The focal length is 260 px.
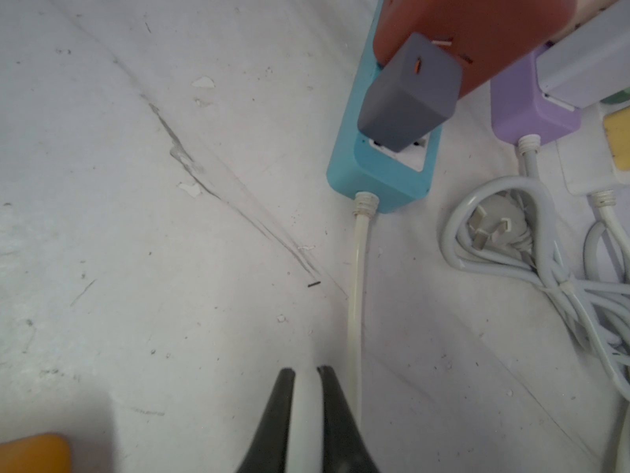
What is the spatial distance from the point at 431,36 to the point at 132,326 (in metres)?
0.167

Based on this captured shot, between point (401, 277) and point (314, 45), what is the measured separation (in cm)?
14.6

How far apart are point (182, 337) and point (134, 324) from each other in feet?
0.068

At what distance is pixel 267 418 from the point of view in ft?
0.230

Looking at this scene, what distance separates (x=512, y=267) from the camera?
0.189 m

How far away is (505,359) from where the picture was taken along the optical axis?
187 millimetres

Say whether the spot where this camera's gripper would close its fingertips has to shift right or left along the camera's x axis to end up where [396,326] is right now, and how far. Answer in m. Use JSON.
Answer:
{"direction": "right", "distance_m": 0.051}

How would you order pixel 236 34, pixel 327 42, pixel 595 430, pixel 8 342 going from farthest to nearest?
pixel 595 430 → pixel 327 42 → pixel 236 34 → pixel 8 342

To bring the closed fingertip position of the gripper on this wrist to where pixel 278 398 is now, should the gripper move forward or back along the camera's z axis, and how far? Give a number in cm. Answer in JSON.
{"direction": "back", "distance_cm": 1.9}

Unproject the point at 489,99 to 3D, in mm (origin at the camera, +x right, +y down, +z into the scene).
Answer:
(141, -103, 220)

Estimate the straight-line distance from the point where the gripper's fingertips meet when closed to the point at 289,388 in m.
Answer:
0.015

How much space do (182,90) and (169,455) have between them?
160 mm

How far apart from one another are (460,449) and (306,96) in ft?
0.719

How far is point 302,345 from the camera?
0.457 feet

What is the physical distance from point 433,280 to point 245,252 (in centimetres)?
12.1

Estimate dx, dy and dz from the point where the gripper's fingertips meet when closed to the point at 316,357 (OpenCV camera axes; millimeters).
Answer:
(4, 10, 45)

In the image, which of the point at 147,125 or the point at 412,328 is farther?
the point at 412,328

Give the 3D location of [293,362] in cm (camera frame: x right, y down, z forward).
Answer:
(-1.2, 6.0, 13.6)

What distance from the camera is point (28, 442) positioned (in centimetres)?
9.2

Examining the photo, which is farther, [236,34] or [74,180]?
[236,34]

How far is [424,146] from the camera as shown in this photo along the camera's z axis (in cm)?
13.4

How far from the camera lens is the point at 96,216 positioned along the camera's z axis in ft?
0.374

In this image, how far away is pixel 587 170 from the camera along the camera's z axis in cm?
22.2

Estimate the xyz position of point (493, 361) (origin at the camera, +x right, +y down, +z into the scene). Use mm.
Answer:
(119, 78, 183)

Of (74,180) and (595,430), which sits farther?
(595,430)

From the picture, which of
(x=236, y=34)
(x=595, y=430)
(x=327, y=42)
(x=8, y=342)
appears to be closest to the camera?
(x=8, y=342)

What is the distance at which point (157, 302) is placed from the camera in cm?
11.8
